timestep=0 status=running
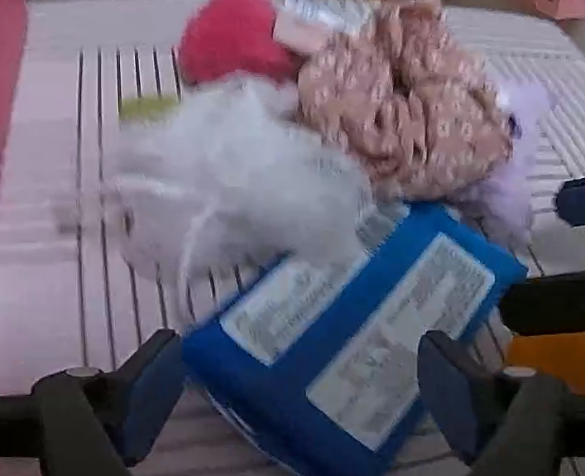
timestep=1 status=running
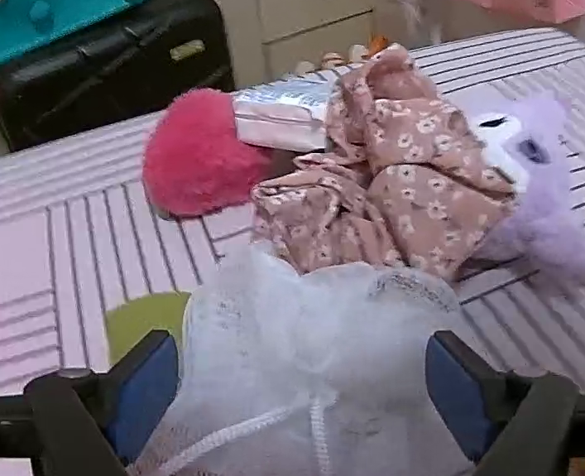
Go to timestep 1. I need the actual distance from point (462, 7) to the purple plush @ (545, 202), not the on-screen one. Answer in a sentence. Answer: The vector from point (462, 7) to the purple plush @ (545, 202) has a length of 93.2 cm.
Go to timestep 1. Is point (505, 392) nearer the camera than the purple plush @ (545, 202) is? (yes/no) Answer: yes
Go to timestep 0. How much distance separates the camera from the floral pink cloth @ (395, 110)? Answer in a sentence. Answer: The camera depth at the floral pink cloth @ (395, 110) is 23.5 cm.
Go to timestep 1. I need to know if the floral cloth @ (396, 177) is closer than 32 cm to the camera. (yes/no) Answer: yes
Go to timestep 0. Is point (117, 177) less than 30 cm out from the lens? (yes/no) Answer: yes
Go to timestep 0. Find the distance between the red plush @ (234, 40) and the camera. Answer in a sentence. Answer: The camera sees the red plush @ (234, 40) at a depth of 28.7 cm.
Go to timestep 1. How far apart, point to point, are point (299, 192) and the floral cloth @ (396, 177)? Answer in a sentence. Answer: The segment joining point (299, 192) and the floral cloth @ (396, 177) has a length of 3.2 cm.
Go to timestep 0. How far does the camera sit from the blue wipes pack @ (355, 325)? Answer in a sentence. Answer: From the lens, the blue wipes pack @ (355, 325) is about 21.3 cm away.
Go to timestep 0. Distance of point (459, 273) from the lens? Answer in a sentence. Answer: The image puts point (459, 273) at a depth of 23.4 cm.
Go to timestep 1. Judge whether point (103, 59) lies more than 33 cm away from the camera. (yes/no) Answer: yes
